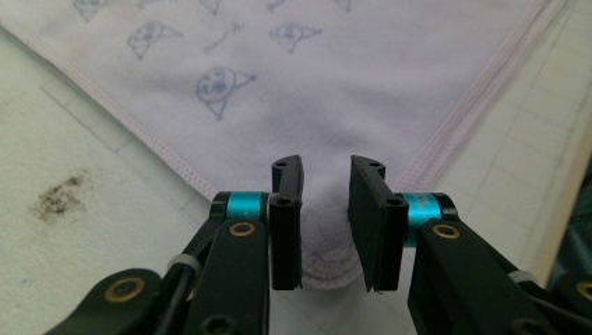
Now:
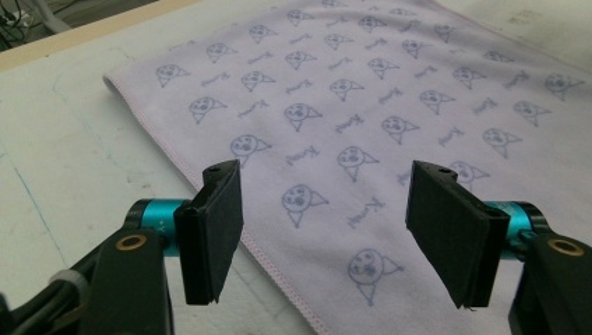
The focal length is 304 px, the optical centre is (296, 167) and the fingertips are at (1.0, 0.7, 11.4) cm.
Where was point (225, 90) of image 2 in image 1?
out of view
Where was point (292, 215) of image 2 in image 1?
[136, 50]
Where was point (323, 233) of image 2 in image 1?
[170, 61]
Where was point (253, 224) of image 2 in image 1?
[92, 67]
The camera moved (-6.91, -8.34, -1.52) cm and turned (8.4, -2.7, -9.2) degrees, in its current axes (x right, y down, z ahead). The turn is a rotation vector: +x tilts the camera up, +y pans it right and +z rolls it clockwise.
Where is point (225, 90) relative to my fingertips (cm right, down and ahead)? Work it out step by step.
Match in image 1: out of view, so can't triangulate
Estimated depth ≈ 27.3 cm
Right of the camera = (x - centre x) · depth / focal length = (225 - 296) · 27.3 / 304 = -6.4 cm
Down from the camera = (y - centre y) · depth / focal length = (90 - 167) · 27.3 / 304 = -6.9 cm
From the fingertips = (right, down, depth) - fingertips = (-6.4, -6.9, 27.3) - (1.0, 0.7, 11.4) = (-7.4, -7.6, 15.9) cm
Between the fingers? no
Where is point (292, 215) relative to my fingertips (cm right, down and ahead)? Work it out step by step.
Match in image 1: (136, 50)
Lens distortion: small
Corrected for the turn = (136, 50) rotated by (-8.4, 2.7, 9.2) degrees = (177, 80)
Parallax in y = 80 - 215 = -135 px
Pixels from centre = 80 - 167 = -87 px
Depth = (focal length · move down - pixels from centre · move ahead) / parallax = (304 · (-8.34) - (-87) · (-1.52)) / (-135) = (-2535.36 - 132.24) / (-135) = -2667.6 / (-135) = 19.8 cm
Right of the camera = (x - centre x) · depth / focal length = (292 - 296) · 19.8 / 304 = -0.3 cm
Down from the camera = (y - centre y) · depth / focal length = (215 - 167) · 19.8 / 304 = 3.1 cm
From the fingertips = (right, down, depth) - fingertips = (-0.3, 3.1, 19.8) - (1.0, 0.7, 11.4) = (-1.3, 2.4, 8.4) cm
Between the fingers? no
